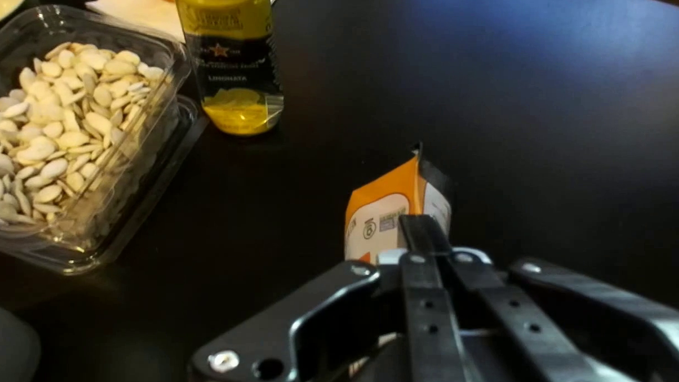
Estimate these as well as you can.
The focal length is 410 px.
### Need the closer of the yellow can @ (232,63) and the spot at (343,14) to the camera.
the yellow can @ (232,63)

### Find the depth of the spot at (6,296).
29.1 cm

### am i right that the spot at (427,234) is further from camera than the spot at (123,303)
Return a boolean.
false

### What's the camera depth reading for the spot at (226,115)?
34.0 cm

